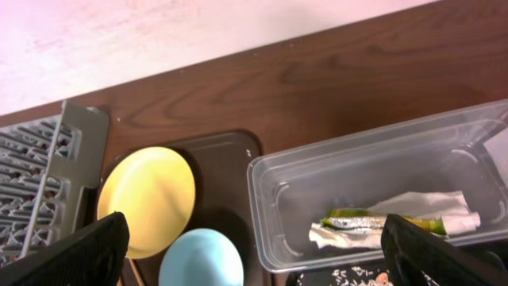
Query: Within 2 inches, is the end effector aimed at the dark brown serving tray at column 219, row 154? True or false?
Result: False.
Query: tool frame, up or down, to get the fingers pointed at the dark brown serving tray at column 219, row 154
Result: Down.
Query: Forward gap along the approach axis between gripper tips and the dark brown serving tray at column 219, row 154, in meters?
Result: Approximately 0.329 meters.
